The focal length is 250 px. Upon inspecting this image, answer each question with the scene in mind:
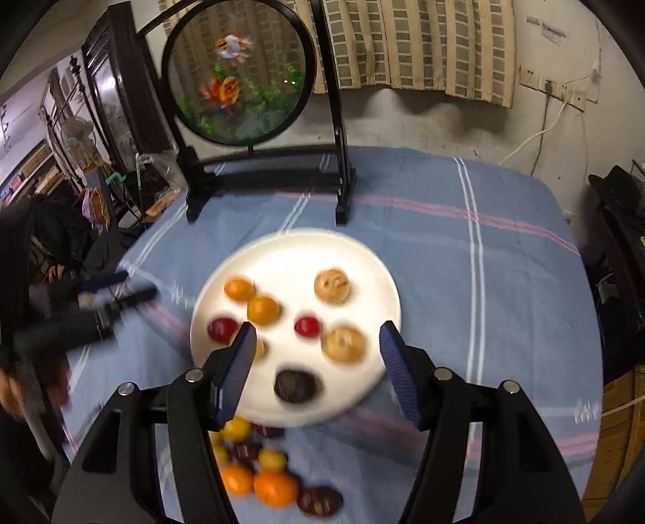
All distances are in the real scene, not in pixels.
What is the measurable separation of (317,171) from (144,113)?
4.599ft

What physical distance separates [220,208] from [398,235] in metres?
0.366

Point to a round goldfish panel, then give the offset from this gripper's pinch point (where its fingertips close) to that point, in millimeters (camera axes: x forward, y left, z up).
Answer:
(238, 77), offset (171, 132, 336)

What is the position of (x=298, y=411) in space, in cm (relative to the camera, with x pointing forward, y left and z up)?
(21.0, 2.0, -14.4)

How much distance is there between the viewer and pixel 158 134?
3.825ft

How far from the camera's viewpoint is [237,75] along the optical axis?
0.297m

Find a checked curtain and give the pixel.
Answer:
[423, 44]

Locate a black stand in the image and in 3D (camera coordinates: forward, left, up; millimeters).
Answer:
[266, 173], at (452, 102, 173)

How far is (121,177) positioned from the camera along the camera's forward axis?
125.9 cm

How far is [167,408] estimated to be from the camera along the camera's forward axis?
55 millimetres

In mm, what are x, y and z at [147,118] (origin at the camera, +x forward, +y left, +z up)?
(1035, 1043, 879)

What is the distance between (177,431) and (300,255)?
309 mm

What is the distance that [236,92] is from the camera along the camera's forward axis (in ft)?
1.062

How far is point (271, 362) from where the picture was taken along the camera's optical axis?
0.266 meters

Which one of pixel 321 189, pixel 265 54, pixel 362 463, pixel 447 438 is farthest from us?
pixel 321 189

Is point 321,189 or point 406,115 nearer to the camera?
point 321,189

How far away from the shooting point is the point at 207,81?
308 mm

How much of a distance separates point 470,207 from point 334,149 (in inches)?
9.73

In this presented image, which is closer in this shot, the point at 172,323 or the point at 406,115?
the point at 172,323

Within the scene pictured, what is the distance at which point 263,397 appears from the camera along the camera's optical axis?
236mm
